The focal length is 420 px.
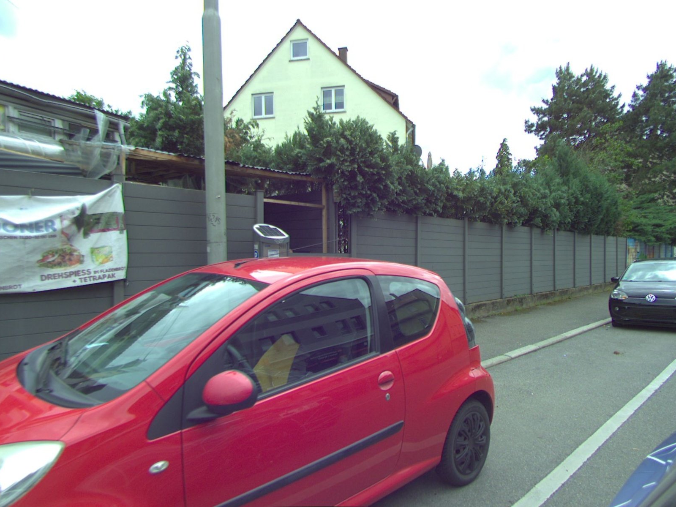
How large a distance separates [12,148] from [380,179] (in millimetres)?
4961

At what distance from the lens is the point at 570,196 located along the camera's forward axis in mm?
13401

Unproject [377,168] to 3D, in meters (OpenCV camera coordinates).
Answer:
(0.62, -1.29, 6.62)

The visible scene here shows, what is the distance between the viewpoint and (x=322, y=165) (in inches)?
252

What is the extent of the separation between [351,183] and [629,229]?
1806cm

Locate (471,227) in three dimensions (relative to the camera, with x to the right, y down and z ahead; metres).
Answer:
(3.01, -0.57, 9.55)

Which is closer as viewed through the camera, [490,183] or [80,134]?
[80,134]

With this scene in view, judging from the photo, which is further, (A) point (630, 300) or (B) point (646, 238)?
(B) point (646, 238)

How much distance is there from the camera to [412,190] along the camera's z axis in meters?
7.59

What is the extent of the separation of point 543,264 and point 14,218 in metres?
12.4

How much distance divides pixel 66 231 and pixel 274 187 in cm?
407

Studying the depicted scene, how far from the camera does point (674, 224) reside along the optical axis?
20313 mm

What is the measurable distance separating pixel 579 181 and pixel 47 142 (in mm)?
14317

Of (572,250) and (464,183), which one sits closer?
(464,183)

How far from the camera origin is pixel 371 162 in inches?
256

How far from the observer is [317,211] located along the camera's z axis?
6.90m

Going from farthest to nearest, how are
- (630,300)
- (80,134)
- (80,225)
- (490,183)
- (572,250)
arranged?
(572,250) → (490,183) → (630,300) → (80,134) → (80,225)

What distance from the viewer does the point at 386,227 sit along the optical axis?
747 cm

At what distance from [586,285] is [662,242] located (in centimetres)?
1346

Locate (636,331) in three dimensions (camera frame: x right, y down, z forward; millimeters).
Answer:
(5865, 1474, 8460)

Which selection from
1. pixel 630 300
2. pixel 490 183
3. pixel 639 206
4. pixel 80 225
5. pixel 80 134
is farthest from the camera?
pixel 639 206

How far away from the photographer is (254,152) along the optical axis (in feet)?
24.1

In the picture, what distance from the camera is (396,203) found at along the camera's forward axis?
24.7 feet
